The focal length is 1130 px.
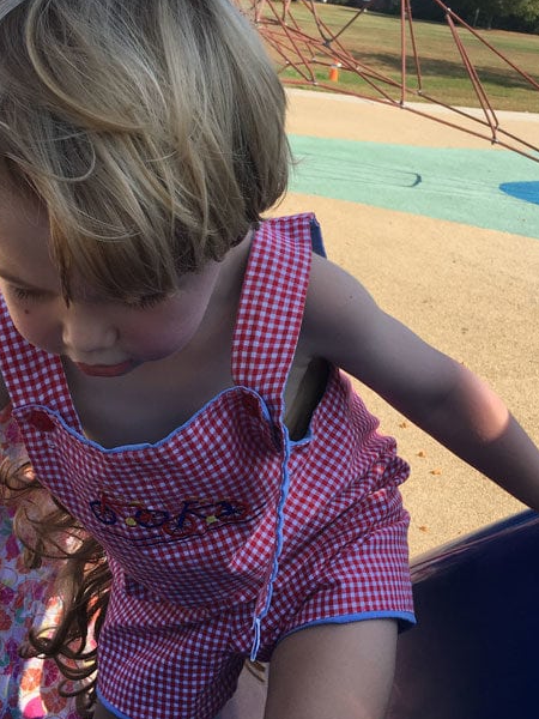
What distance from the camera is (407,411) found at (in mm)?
939

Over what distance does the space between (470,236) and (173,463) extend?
3405mm

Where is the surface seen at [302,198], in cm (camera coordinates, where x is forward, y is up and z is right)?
(433, 62, 13)

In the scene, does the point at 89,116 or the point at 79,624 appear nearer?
the point at 89,116

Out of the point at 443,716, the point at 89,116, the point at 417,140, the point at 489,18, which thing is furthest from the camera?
the point at 489,18

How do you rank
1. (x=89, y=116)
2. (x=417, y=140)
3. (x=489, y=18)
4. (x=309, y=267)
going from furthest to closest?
(x=489, y=18) → (x=417, y=140) → (x=309, y=267) → (x=89, y=116)

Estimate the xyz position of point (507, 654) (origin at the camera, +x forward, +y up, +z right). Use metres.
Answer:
(1.03, -0.27, 0.21)

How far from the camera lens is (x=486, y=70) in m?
18.0

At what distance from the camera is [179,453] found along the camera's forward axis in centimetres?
87

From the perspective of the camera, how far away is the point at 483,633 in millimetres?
1046

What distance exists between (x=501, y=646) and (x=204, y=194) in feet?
1.76

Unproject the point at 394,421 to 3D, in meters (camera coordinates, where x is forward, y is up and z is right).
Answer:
(2.33, -0.13, 0.26)

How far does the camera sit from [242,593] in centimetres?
92

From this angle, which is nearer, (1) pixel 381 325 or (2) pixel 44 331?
(2) pixel 44 331

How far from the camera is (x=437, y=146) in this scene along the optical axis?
6.96 m

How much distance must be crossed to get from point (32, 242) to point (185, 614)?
1.27 feet

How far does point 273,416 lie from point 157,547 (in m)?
0.14

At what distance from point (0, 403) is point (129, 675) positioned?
26cm

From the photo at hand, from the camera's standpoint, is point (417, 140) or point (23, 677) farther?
point (417, 140)

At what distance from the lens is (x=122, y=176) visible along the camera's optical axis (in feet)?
2.27

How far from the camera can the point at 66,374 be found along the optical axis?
35.5 inches

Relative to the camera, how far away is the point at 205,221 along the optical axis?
2.45 feet

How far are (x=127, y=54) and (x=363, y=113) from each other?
754 cm
